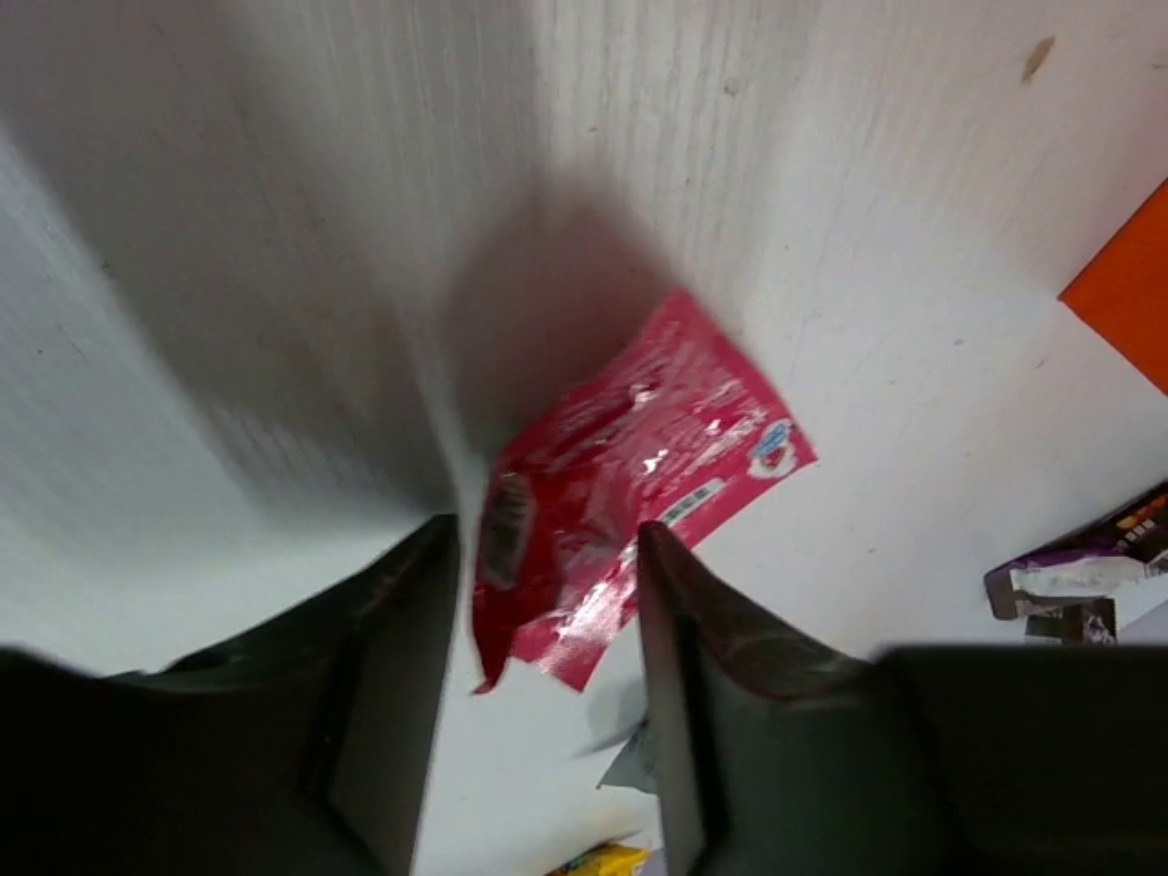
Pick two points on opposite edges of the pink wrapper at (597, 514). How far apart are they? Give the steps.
Actual size: about 7.6 cm
Edges: (475, 635), (751, 363)
Size in pixels = sqrt((751 - 475)^2 + (635 - 363)^2) = 388 px
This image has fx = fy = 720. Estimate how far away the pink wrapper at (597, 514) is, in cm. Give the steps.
Distance from the camera = focal length * actual size / size in pixels = 720 * 7.6 / 388 = 14.1 cm
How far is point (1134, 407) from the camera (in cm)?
24.1
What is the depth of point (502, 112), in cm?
8.8
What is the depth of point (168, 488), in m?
0.118
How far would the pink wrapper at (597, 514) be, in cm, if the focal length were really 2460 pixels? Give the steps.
Distance from the camera = focal length * actual size / size in pixels = 2460 * 7.6 / 388 = 48.2 cm
